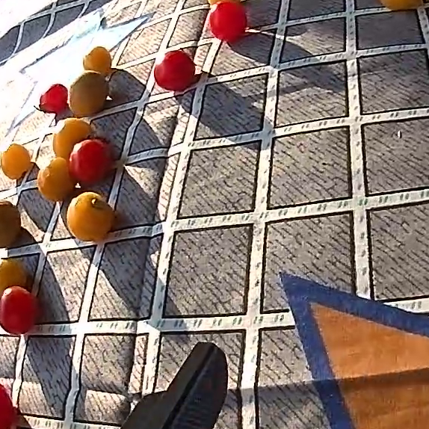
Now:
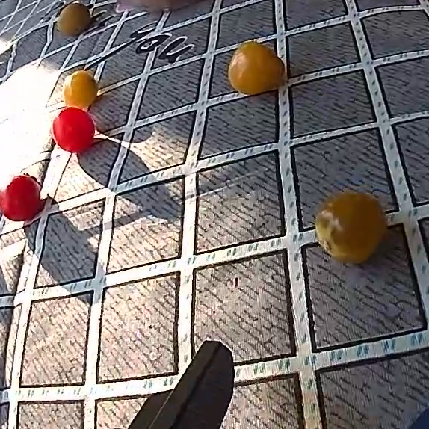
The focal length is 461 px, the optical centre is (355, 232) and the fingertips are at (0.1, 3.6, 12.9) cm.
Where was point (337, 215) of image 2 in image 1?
out of view
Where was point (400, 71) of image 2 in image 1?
out of view
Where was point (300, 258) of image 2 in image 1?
out of view
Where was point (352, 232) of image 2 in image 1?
out of view
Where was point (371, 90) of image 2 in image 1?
out of view
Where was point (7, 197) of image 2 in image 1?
[164, 68]
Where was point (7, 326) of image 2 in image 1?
[161, 172]
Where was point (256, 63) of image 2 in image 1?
out of view
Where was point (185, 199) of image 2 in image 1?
[348, 76]
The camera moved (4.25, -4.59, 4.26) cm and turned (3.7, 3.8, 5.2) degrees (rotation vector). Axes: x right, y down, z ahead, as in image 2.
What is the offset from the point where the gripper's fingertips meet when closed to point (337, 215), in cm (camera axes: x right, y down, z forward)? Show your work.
Match in image 1: out of view, so can't triangulate
Estimated depth ≈ 13.5 cm
Right of the camera = (x - centre x) · depth / focal length = (337 - 355) · 13.5 / 461 = -0.5 cm
Down from the camera = (y - centre y) · depth / focal length = (215 - 232) · 13.5 / 461 = -0.5 cm
Offset = (right, down, depth) - fingertips = (-0.5, -0.5, 13.5) - (0.1, 3.6, 12.9) = (-0.6, -4.1, 0.6) cm
Would the fingertips close on that exact spot? no
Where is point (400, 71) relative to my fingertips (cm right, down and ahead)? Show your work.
Match in image 1: out of view, so can't triangulate
Estimated depth ≈ 19.3 cm
Right of the camera ≈ 2.0 cm
Down from the camera ≈ -7.1 cm
Offset = (right, down, depth) - fingertips = (2.0, -7.1, 19.3) - (0.1, 3.6, 12.9) = (1.9, -10.7, 6.4) cm
Would the fingertips close on that exact spot? no
